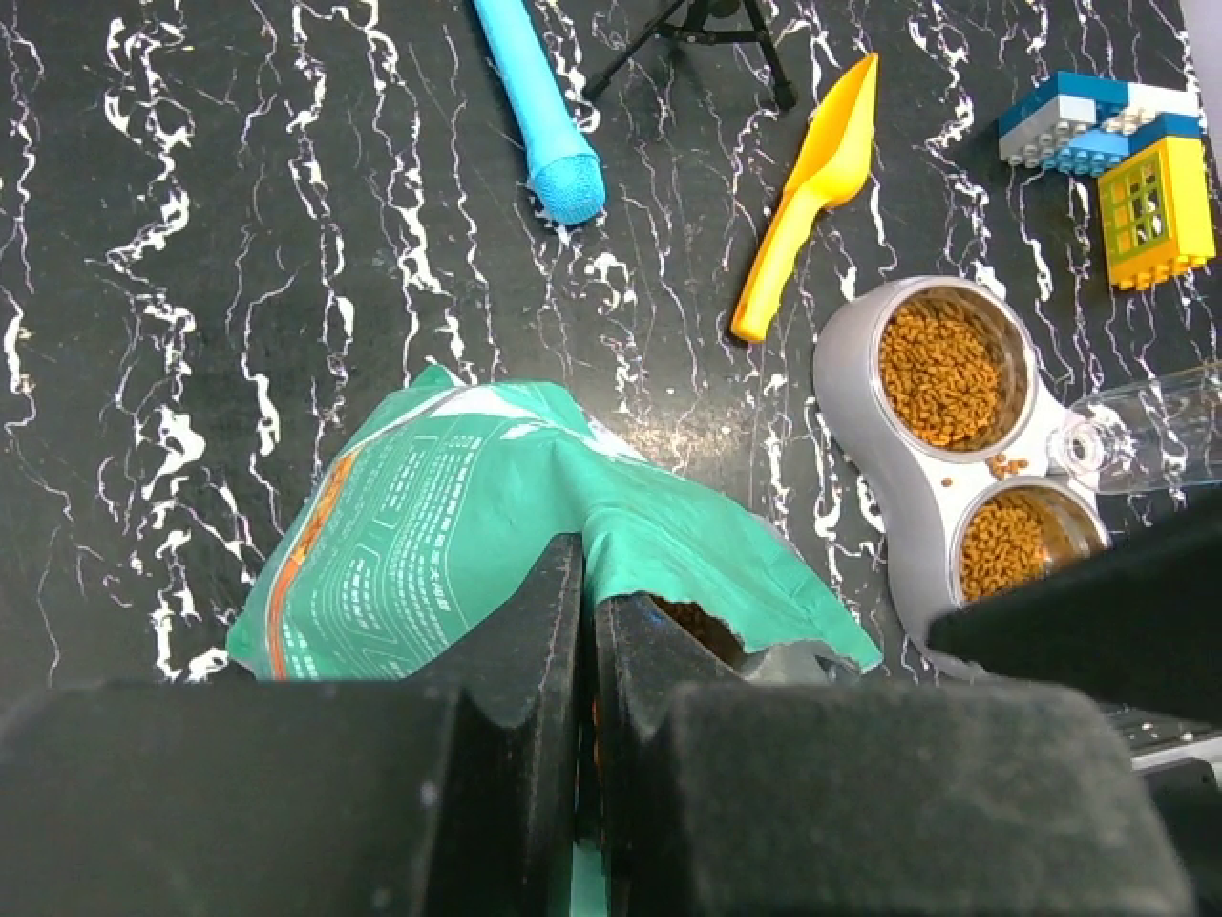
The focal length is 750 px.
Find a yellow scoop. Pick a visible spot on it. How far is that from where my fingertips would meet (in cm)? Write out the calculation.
Where the fingertips would meet: pixel (587, 556), depth ≈ 14.9 cm
Yellow scoop: pixel (829, 172), depth ≈ 52.8 cm
Ahead = object depth − fingertip depth = 52.8 − 14.9 = 37.9 cm
Right of the fingertips ≈ 16.7 cm
Down from the fingertips ≈ -22.5 cm
Distance = √(ahead² + right² + down²) = √(37.9² + 16.7² + (-22.5)²) = 47.1 cm
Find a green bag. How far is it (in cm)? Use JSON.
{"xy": [447, 495], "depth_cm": 18.2}
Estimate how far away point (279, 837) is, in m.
0.030
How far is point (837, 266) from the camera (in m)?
0.575
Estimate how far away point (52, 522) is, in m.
0.449
